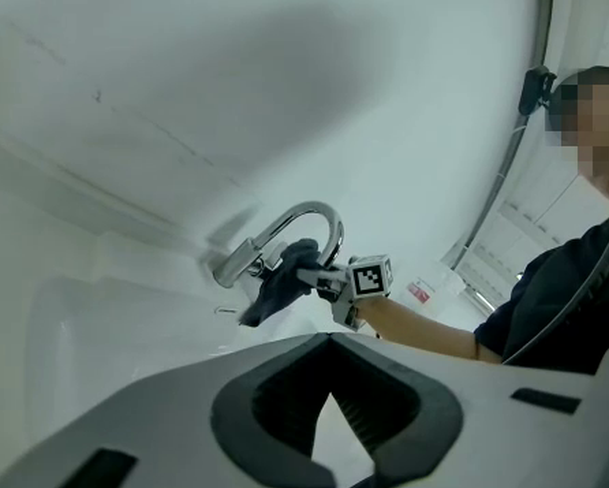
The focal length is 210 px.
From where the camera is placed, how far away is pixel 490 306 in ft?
14.280

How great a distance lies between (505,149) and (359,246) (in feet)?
6.490

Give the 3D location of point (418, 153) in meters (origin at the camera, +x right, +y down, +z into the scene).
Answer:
(0.396, -0.317, 0.616)

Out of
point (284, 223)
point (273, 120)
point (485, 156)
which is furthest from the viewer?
point (485, 156)

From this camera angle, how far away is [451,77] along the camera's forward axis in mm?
435

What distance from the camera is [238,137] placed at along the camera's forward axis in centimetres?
31.9

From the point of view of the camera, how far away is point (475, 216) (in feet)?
7.623

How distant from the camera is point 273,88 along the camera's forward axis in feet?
0.945

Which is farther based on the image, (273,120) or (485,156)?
(485,156)

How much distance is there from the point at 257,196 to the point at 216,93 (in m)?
0.207

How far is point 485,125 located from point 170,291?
1468mm

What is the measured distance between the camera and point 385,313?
1.221 ft

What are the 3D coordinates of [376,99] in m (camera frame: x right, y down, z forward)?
(0.158, -0.333, 0.390)

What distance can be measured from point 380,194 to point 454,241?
8.073 ft

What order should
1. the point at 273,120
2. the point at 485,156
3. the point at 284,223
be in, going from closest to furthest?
the point at 273,120 → the point at 284,223 → the point at 485,156

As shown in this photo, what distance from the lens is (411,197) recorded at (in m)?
0.801

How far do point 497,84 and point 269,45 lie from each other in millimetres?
1138

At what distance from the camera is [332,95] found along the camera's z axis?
341 millimetres

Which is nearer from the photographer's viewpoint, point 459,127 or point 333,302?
point 333,302

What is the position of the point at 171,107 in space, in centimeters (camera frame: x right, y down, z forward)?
(-19.5, -19.0, 23.6)

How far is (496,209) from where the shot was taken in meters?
2.034

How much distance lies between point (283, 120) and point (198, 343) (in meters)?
0.416

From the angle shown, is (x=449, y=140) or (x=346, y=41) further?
(x=449, y=140)
